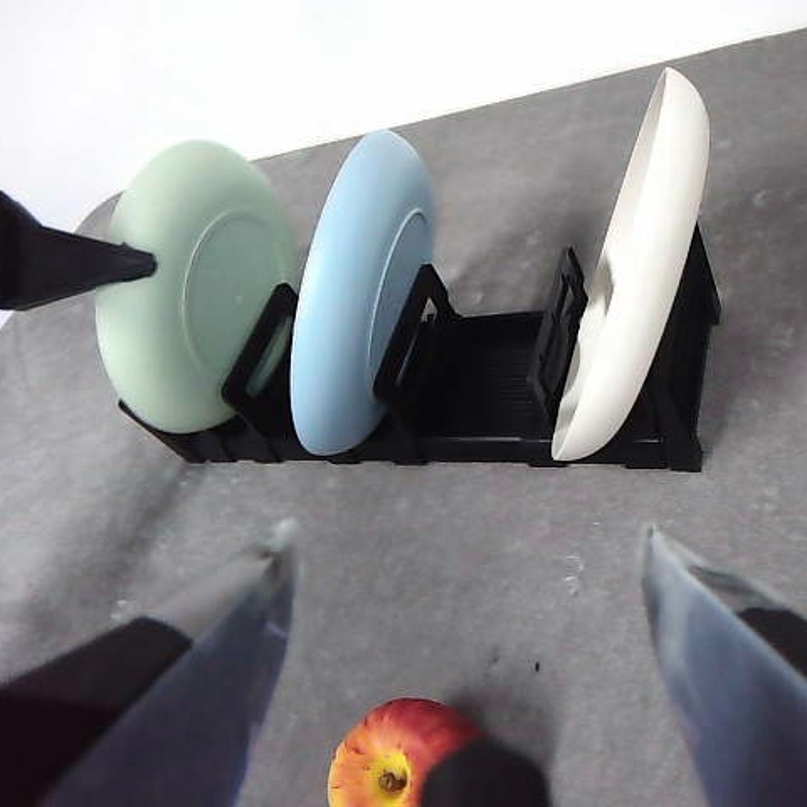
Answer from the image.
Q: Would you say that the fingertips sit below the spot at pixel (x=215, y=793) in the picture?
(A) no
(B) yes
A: A
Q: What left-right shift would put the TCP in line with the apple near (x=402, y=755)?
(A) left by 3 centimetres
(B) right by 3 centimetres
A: A
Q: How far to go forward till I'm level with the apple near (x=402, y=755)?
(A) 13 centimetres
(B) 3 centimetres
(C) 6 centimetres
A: A
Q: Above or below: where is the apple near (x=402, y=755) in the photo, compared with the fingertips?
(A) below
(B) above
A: A
